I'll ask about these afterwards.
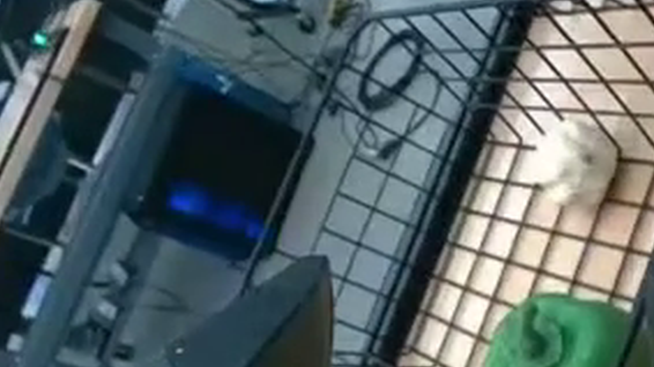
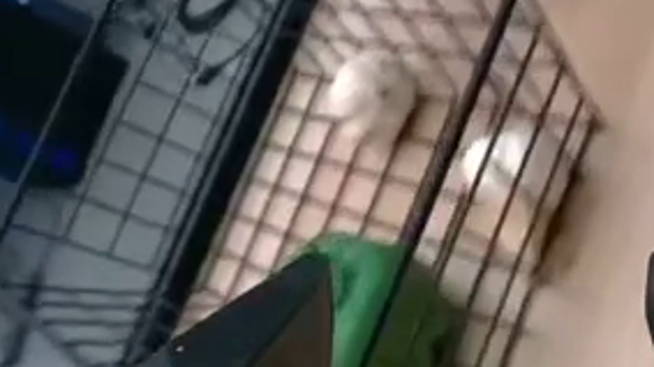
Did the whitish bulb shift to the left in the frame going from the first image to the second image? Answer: Yes
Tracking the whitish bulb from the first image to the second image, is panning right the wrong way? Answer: Yes
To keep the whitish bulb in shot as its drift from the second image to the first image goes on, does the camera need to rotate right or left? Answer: Right
